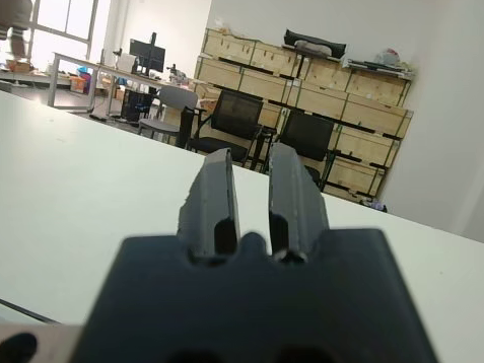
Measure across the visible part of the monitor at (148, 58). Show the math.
Real size ≈ 39.3 cm
Edge pixels: (131, 54), (164, 63)
Size in pixels = √((164 - 131)² + (63 - 54)²) = 34 px
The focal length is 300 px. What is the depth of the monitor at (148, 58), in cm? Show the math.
Depth = focal length · real size / size in pixels = 300 · 39.3 / 34 = 346.8 cm
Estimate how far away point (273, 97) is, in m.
3.10
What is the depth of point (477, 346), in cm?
27.5
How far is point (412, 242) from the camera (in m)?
0.50
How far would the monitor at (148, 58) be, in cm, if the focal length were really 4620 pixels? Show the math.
Depth = focal length · real size / size in pixels = 4620 · 39.3 / 34 = 5340.2 cm
